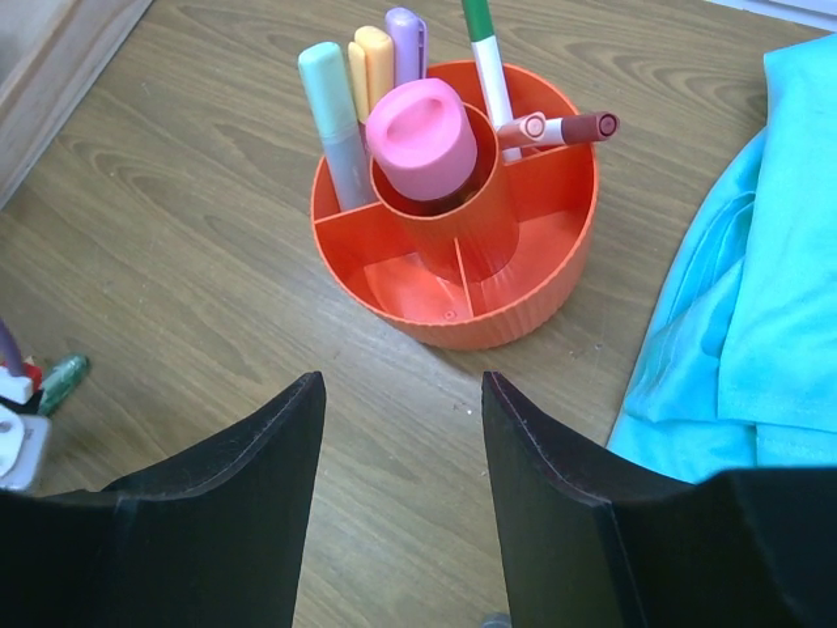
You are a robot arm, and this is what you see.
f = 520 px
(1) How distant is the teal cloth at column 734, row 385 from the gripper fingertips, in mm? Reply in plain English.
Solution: The separation between the fingertips and the teal cloth at column 734, row 385 measures 212 millimeters.
